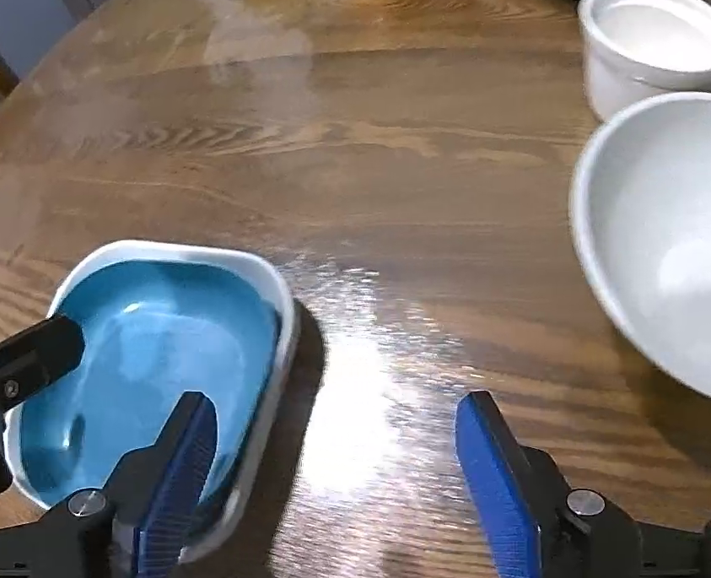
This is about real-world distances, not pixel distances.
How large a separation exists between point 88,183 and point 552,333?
32.8 cm

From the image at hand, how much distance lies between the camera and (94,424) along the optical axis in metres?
0.228

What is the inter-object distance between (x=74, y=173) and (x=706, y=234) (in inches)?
16.59

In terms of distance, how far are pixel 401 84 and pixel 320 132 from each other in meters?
0.061

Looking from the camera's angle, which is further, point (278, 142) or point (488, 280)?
point (278, 142)

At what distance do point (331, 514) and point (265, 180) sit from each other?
0.191 m

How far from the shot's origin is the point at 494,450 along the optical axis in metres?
0.096

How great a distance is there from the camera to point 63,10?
99.0 cm

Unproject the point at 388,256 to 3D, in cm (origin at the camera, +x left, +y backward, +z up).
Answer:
(-1.6, -25.1, 1.5)

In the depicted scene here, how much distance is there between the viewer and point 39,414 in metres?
0.224

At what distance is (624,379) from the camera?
0.194 meters

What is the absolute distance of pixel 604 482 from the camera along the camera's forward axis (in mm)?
177

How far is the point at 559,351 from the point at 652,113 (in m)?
0.110

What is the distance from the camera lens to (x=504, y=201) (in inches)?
9.87

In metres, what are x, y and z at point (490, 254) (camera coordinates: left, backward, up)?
(-0.063, -0.238, 0.016)

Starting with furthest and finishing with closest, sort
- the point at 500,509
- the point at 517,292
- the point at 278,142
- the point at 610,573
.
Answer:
1. the point at 278,142
2. the point at 517,292
3. the point at 500,509
4. the point at 610,573

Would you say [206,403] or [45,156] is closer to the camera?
[206,403]

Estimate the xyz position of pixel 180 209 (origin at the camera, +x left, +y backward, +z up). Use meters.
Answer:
(0.107, -0.305, 0.048)

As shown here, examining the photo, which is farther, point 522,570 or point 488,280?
point 488,280

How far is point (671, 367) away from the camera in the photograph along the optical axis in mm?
141

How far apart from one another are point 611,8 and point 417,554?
28.5 centimetres

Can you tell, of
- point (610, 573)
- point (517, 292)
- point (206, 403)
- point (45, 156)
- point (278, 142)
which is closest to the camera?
point (610, 573)

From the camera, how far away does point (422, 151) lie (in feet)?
0.916
